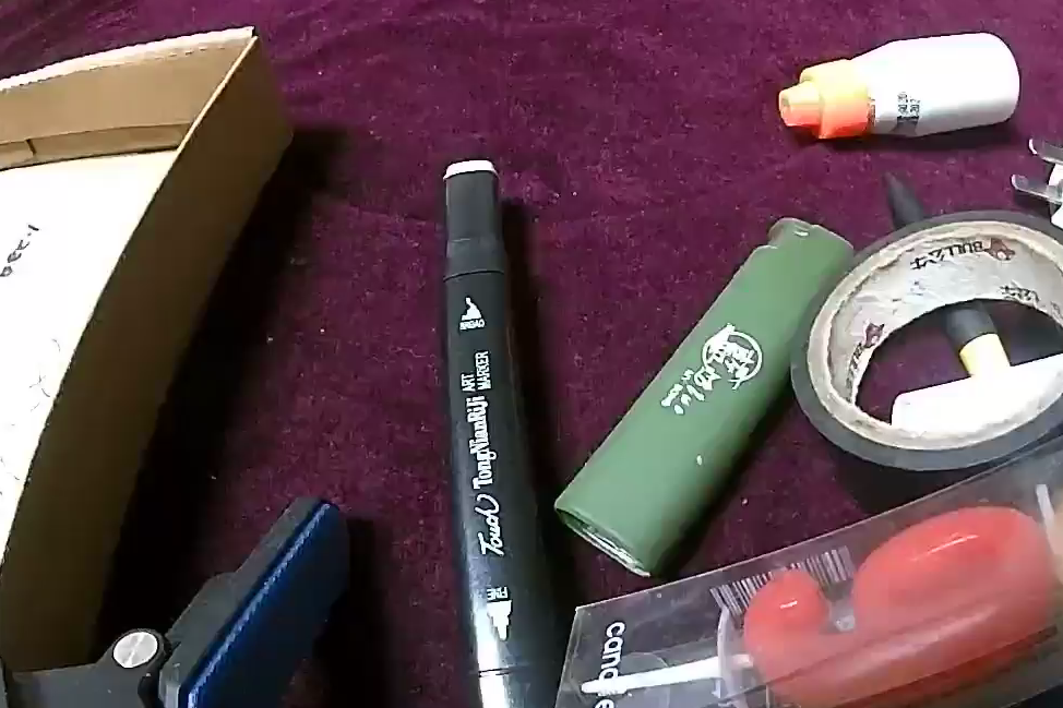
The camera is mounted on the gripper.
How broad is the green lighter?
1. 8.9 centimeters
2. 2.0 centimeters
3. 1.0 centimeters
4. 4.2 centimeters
2
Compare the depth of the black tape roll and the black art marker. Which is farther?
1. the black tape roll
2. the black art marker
1
